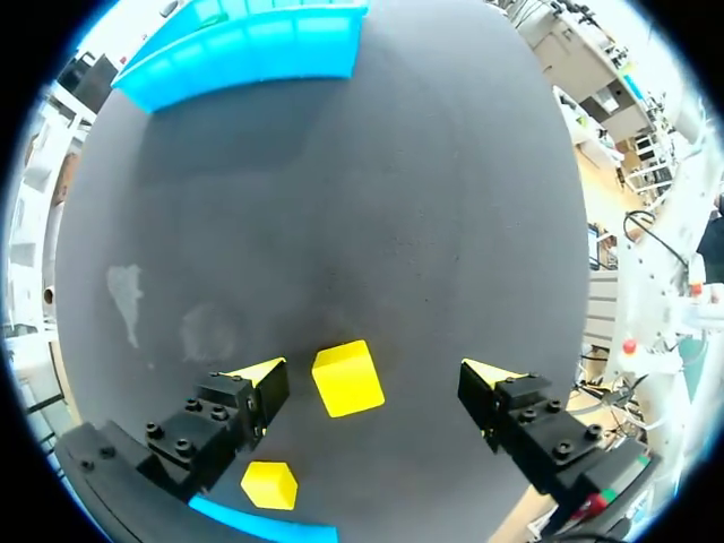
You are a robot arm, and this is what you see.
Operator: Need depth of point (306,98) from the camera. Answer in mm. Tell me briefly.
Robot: Looking through the camera, point (306,98) is about 137 millimetres away.
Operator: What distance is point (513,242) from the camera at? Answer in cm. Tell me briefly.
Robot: From the lens, point (513,242) is about 15.4 centimetres away.
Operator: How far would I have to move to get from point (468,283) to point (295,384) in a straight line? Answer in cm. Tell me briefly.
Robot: Measured in 3D, the distance from point (468,283) to point (295,384) is 12.9 centimetres.
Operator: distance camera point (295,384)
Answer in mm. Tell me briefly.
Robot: The distance between the lens and point (295,384) is 133 millimetres.
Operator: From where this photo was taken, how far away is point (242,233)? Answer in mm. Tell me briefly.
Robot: Point (242,233) sits 131 millimetres from the camera.
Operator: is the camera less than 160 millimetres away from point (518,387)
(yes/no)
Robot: Yes.
